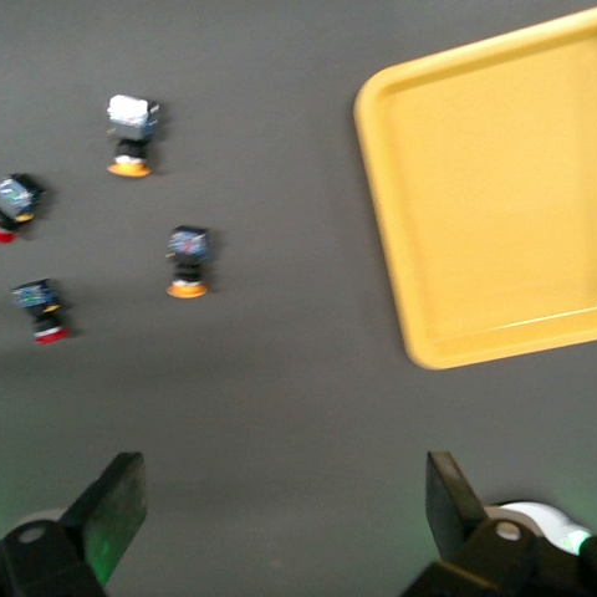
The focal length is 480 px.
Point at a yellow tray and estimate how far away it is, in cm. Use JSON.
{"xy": [522, 187], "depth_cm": 50.6}
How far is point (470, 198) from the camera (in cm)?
51.5
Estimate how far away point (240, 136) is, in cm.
51.3
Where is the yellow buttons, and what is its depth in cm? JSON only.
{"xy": [132, 134], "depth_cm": 49.6}
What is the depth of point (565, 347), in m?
0.574
